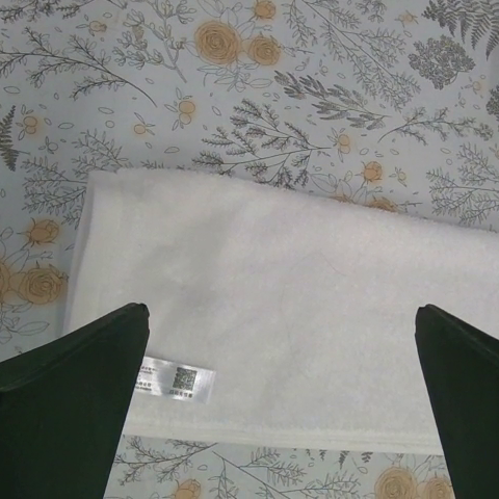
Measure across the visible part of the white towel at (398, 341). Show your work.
True size: about 20.0 cm
Opposite edges: (390, 450), (409, 217)
Size in the image = sqrt((409 - 390)^2 + (450 - 217)^2) = 234 px
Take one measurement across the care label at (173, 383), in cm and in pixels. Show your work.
True size: about 2.5 cm
Opposite edges: (171, 397), (178, 364)
Size in the image = sqrt((178 - 171)^2 + (397 - 364)^2) = 34 px
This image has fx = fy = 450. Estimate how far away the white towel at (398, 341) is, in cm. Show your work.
Depth = focal length * true size / size in the image = 450 * 20.0 / 234 = 38.5 cm
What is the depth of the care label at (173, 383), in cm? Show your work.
Depth = focal length * true size / size in the image = 450 * 2.5 / 34 = 33.1 cm
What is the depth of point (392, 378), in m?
0.385
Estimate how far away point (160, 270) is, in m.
0.342
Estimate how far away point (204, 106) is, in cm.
36.8
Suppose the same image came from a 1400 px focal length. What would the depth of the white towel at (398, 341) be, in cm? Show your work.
Depth = focal length * true size / size in the image = 1400 * 20.0 / 234 = 119.7 cm
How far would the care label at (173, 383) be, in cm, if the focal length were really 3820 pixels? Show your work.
Depth = focal length * true size / size in the image = 3820 * 2.5 / 34 = 280.9 cm
